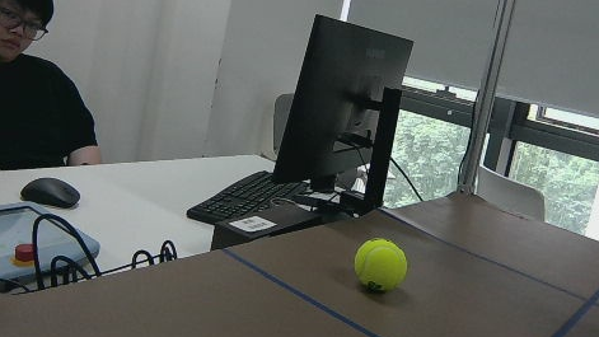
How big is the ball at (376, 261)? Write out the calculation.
Physical span: about 6.8 cm
Endpoints: (360, 245), (398, 283)
Span in pixels = sqrt((398 - 360)^2 + (283 - 245)^2) = 54 px
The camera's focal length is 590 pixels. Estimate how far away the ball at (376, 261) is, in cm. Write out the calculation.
Depth = focal length * physical span / span in pixels = 590 * 6.8 / 54 = 74.3 cm
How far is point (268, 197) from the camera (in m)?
1.391
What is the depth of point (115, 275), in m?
0.677
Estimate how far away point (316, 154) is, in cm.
116.2
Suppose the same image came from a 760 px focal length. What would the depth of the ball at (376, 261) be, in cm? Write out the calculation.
Depth = focal length * physical span / span in pixels = 760 * 6.8 / 54 = 95.7 cm
